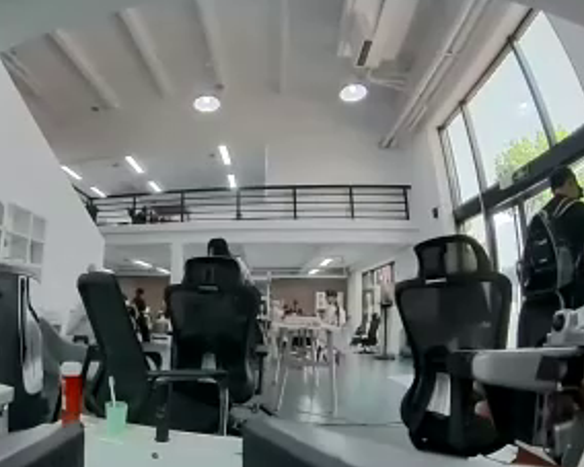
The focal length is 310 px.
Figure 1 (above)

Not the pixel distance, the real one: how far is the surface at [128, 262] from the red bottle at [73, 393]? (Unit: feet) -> around 23.1 ft
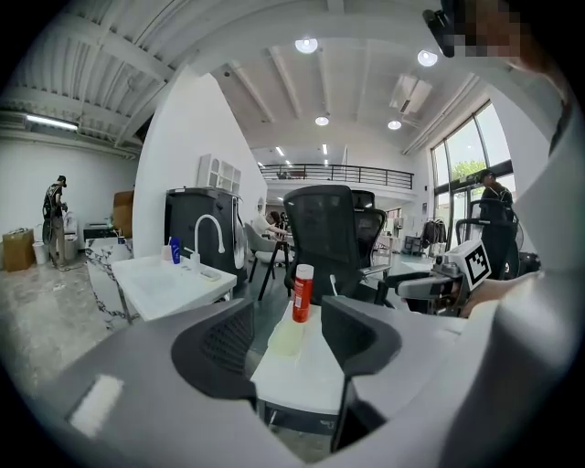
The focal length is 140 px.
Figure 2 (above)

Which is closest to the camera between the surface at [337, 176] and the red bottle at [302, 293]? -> the red bottle at [302, 293]
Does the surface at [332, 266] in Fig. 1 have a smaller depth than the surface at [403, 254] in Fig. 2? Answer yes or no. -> no
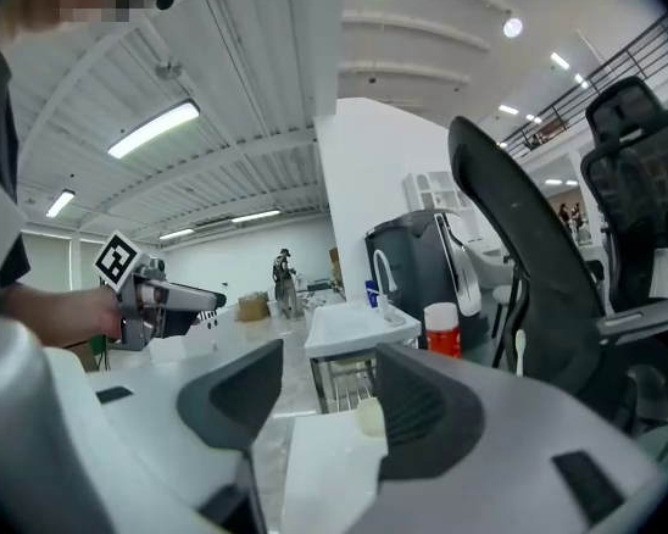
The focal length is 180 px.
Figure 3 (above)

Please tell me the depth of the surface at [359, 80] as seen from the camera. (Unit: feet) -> around 12.3 ft
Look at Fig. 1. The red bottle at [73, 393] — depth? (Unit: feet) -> around 2.2 ft
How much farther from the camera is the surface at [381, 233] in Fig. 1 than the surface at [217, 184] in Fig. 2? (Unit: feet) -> 16.8 ft
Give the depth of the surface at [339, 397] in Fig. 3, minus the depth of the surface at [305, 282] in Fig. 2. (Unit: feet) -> 3.1 ft
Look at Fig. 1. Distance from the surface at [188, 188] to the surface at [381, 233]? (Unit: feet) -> around 15.2 ft
